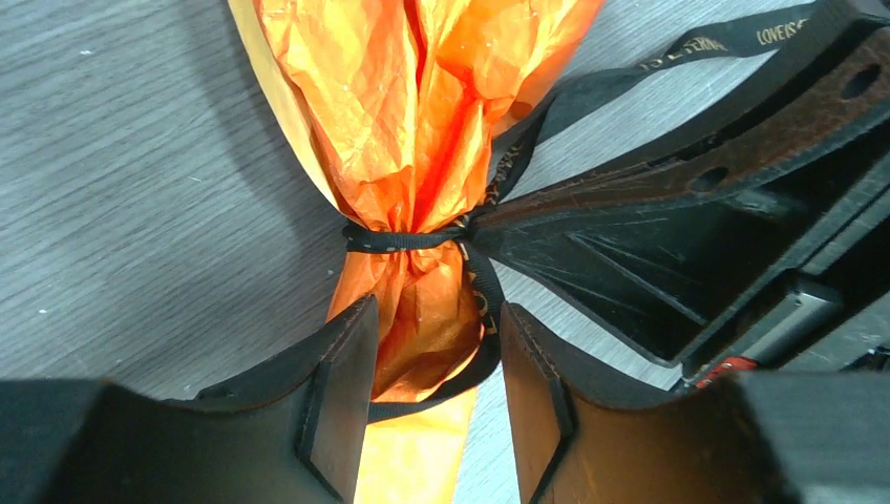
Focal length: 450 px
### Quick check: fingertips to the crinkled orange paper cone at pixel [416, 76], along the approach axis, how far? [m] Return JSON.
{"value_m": 0.048}

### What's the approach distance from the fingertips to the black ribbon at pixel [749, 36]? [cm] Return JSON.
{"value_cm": 20.0}

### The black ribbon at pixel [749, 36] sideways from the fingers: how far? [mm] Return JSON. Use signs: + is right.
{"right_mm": 194}

